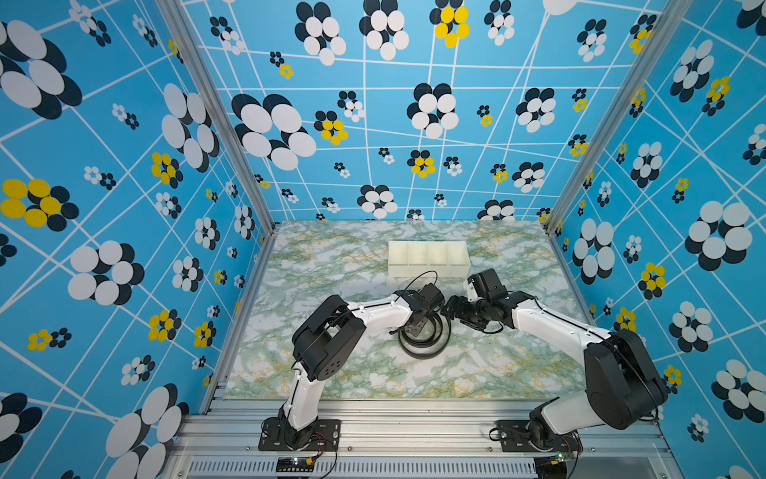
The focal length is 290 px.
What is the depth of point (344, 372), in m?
0.86
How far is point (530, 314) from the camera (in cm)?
59.4
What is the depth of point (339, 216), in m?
1.23
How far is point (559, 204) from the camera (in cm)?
116.0
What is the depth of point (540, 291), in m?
1.03
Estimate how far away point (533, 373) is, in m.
0.85
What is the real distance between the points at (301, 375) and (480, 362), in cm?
55.6
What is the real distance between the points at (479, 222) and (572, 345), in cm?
80.1
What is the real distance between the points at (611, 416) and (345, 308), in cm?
45.7
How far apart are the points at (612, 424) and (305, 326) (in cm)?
51.9
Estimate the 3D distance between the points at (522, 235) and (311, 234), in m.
0.86
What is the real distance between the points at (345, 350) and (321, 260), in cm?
65.9
